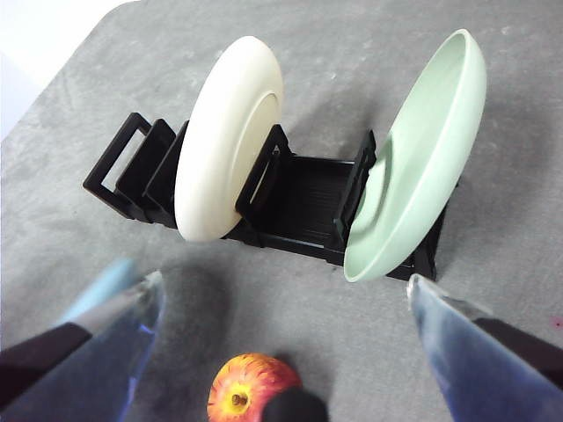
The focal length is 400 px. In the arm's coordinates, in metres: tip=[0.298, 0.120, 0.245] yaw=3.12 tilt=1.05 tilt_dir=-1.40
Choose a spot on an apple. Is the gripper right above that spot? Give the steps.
Apple: at (251, 378)
Where the gripper would land: (381, 416)
Gap right in the picture: about -0.085 m
Gap up in the picture: about 0.019 m
Picture right, in the arm's axes = (cos(yaw), sin(yaw)) = (cos(3.12), sin(3.12)) = (-1.000, 0.022)
Picture up, in the arm's axes = (-sin(yaw), cos(yaw)) = (-0.022, -1.000)
Move = gap right * picture right + gap up * picture up = -0.085 * (-1.000, 0.022) + 0.019 * (-0.022, -1.000) = (0.085, -0.021) m
Goal = tip + move = (0.298, 0.120) + (0.085, -0.021) = (0.383, 0.099) m
Length of the move = sqrt(0.085^2 + (-0.021)^2) = 0.088 m
Lined up (within 0.02 m)? 0.088 >= 0.02, so no
